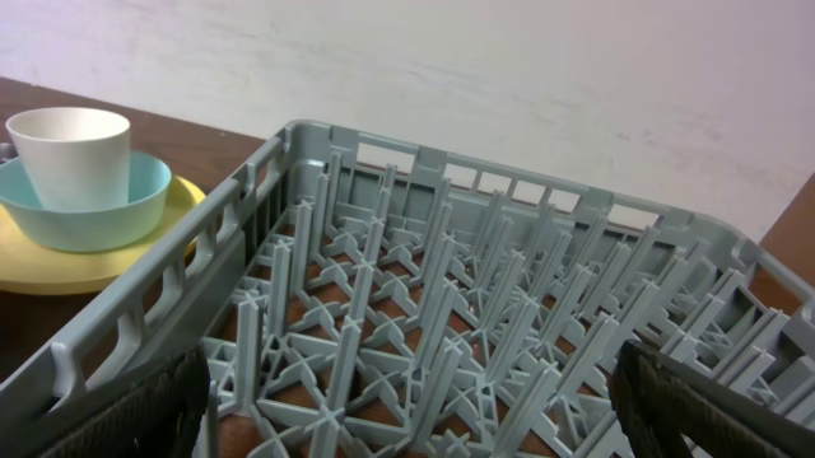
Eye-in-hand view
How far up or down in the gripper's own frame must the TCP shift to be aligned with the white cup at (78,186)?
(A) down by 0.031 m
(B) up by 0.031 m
(A)
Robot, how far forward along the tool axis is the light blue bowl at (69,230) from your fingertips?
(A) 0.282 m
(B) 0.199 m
(B)
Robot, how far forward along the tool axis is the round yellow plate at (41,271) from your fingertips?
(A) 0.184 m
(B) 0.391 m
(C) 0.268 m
(A)
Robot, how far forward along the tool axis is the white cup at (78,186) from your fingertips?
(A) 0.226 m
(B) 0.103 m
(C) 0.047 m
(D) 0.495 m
(A)
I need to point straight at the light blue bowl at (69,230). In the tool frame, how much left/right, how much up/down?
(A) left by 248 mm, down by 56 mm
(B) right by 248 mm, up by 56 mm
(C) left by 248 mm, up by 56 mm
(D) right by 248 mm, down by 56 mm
(A)
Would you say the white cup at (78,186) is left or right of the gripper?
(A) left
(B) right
(A)
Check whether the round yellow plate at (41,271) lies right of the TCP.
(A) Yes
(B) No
(B)
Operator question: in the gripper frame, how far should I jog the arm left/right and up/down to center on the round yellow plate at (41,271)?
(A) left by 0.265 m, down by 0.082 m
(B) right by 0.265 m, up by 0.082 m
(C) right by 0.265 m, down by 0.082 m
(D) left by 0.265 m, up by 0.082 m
(A)
